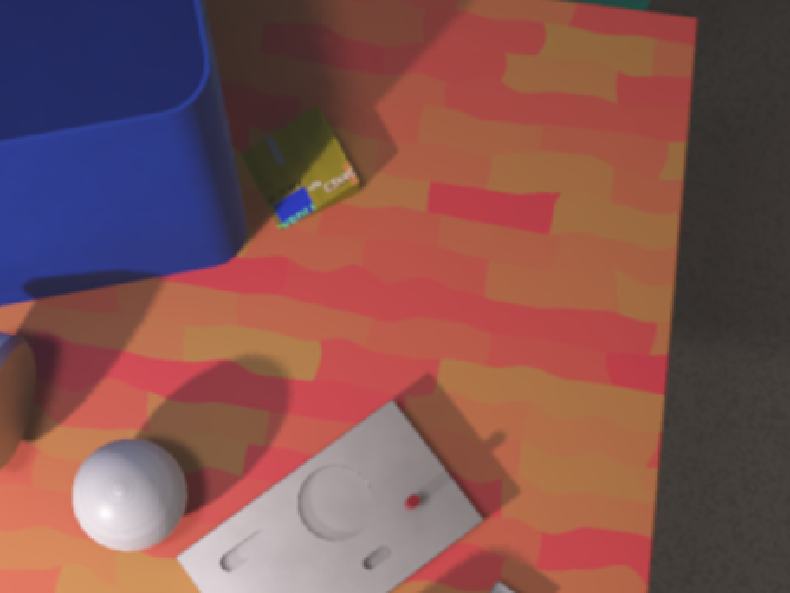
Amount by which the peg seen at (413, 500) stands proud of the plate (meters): 0.02
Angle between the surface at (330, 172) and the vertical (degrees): 71
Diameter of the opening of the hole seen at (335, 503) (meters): 0.05
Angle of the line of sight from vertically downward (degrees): 16
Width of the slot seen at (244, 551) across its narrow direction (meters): 0.01
